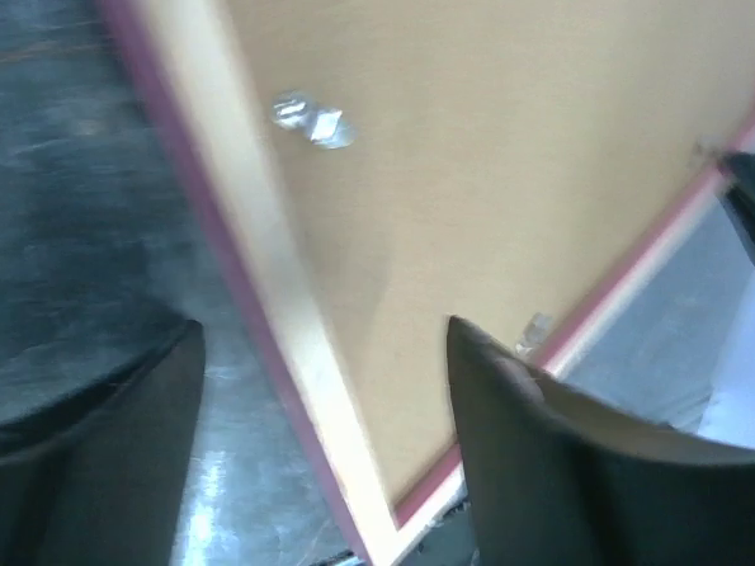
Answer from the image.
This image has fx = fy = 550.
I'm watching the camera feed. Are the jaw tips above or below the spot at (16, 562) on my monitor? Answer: above
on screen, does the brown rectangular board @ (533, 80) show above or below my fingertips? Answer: above
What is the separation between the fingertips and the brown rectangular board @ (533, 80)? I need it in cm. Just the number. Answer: 13.9
